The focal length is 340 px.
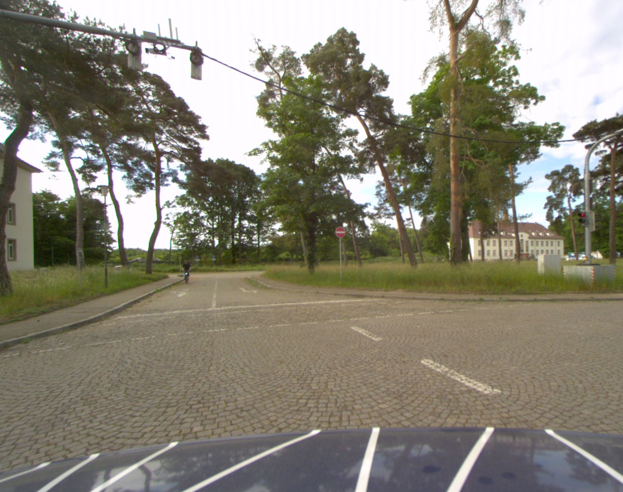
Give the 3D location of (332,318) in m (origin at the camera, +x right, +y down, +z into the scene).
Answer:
(0.71, 2.14, 9.86)

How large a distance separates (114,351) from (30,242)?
43.0 metres

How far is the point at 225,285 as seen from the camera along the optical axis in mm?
26151

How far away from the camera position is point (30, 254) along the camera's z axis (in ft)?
139

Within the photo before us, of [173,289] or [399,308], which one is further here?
[173,289]

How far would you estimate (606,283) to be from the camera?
11.6 m

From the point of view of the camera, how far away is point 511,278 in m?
13.4

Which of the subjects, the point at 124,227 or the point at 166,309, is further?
the point at 124,227

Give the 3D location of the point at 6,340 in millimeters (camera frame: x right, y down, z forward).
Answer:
(-6655, 2169, 9063)

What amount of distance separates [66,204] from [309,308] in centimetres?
8397

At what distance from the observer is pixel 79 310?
1388cm

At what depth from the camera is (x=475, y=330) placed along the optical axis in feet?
24.1

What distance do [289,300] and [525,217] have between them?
496 inches

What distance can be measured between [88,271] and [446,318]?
19.5m

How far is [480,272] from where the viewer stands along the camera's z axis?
46.4 feet

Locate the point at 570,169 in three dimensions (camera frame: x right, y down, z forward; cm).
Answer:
(5557, -1662, 6311)

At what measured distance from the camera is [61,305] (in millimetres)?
14185

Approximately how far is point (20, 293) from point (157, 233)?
74.9ft

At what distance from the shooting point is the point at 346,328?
8350 mm

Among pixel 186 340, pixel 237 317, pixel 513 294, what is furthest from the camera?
pixel 513 294

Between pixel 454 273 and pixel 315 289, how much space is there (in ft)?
25.6

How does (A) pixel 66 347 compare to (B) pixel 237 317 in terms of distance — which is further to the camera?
(B) pixel 237 317

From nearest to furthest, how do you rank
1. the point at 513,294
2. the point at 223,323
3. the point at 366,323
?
the point at 366,323
the point at 223,323
the point at 513,294
